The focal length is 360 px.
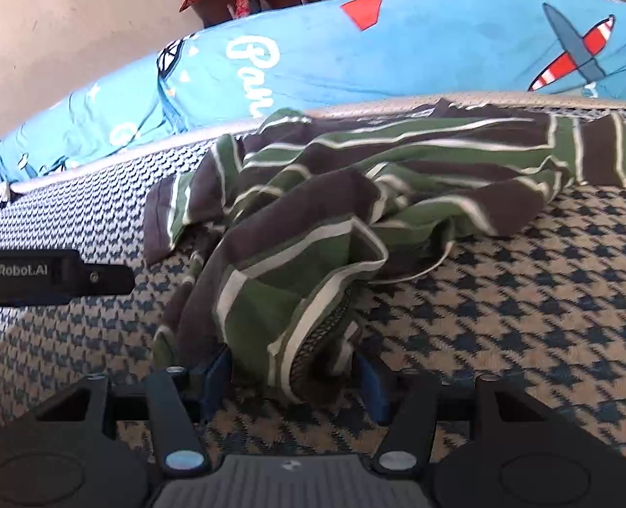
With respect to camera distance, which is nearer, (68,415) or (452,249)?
(68,415)

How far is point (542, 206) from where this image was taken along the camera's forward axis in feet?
0.663

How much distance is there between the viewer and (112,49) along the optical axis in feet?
4.413

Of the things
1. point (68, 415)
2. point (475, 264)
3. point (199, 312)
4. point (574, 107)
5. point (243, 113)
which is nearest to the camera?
point (68, 415)

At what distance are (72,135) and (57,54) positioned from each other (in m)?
1.011

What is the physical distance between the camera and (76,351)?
0.226 metres

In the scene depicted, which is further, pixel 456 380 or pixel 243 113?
pixel 243 113

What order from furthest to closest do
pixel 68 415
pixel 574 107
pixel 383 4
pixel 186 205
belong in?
1. pixel 383 4
2. pixel 574 107
3. pixel 186 205
4. pixel 68 415

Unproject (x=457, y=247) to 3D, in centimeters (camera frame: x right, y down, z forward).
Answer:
(9.2, -0.5, 21.8)

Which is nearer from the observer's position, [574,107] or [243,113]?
[574,107]

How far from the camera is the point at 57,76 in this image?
115.6cm

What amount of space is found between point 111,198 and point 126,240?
150 mm

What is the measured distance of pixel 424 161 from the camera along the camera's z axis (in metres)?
0.280

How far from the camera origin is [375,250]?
0.533 feet

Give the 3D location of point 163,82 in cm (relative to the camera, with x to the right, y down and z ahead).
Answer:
(-24.7, -29.2, 52.6)

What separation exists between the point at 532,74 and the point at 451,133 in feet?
0.709

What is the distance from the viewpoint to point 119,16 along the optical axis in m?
1.324

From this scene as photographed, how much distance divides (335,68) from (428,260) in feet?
1.186

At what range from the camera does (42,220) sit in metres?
0.498

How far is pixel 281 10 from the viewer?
456 mm

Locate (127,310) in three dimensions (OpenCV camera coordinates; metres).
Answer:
(-0.144, 0.044, 0.253)

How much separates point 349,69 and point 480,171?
0.923 ft
